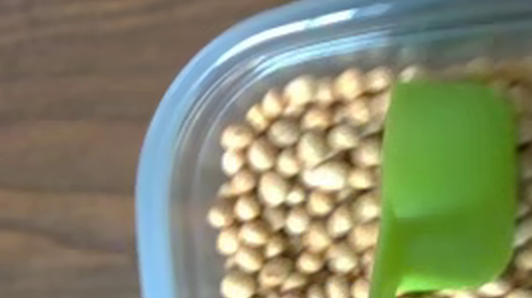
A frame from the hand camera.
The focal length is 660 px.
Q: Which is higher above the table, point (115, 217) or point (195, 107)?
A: point (195, 107)
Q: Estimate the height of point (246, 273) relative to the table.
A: 0.059 m
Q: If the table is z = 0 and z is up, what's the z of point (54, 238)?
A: 0.000 m
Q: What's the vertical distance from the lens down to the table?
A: 0.192 m
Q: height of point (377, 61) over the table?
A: 0.055 m
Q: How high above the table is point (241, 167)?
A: 0.058 m
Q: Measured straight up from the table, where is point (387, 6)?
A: 0.071 m
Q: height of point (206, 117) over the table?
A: 0.068 m
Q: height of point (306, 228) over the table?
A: 0.054 m
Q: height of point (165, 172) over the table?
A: 0.072 m
